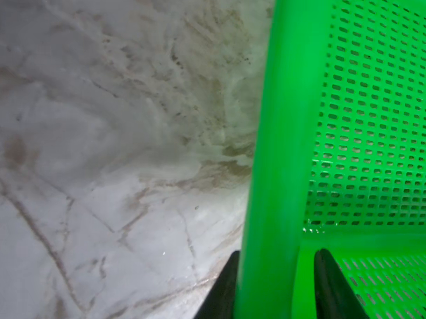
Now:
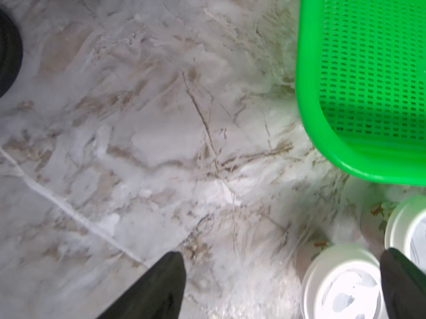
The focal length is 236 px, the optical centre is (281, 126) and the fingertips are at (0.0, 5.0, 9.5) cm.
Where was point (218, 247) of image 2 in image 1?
out of view
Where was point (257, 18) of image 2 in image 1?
[173, 28]
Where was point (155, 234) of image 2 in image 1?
out of view
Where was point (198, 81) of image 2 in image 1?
[32, 168]
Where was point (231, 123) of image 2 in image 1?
[116, 246]
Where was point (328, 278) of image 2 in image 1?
out of view
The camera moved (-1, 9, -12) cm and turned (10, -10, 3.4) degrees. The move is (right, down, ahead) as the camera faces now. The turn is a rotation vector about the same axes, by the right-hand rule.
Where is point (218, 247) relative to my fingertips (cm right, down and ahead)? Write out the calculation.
In image 1: out of view, so can't triangulate
Estimated depth ≈ 22.9 cm
Right of the camera ≈ -6.1 cm
Down from the camera ≈ 11.0 cm
From the fingertips = (right, down, depth) − fingertips = (-6.1, 11.0, 22.9) − (0.0, 5.0, 9.5) = (-6.1, 6.0, 13.4) cm
Would closing now pinch that exact spot? no
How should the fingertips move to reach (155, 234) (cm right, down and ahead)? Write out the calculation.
In image 1: out of view, so can't triangulate
Estimated depth ≈ 22.0 cm
Right of the camera ≈ -11.8 cm
Down from the camera ≈ 9.4 cm
From the fingertips = (right, down, depth) − fingertips = (-11.8, 9.4, 22.0) − (0.0, 5.0, 9.5) = (-11.8, 4.4, 12.5) cm
Would closing now pinch that exact spot? no
